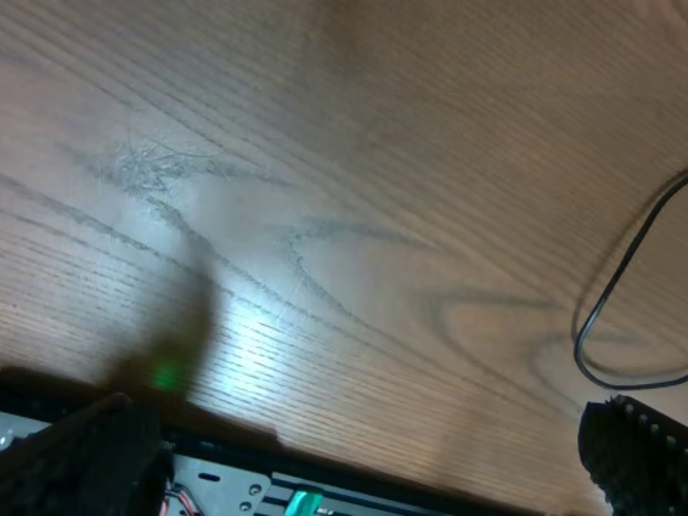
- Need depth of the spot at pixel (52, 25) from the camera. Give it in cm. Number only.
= 23.9
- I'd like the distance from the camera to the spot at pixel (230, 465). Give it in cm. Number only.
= 34.1
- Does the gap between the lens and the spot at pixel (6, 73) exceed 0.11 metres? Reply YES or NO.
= YES
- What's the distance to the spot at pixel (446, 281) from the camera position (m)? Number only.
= 0.323
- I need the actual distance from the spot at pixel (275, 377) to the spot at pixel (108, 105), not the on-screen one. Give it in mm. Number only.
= 205
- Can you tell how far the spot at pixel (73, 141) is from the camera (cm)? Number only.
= 26.2
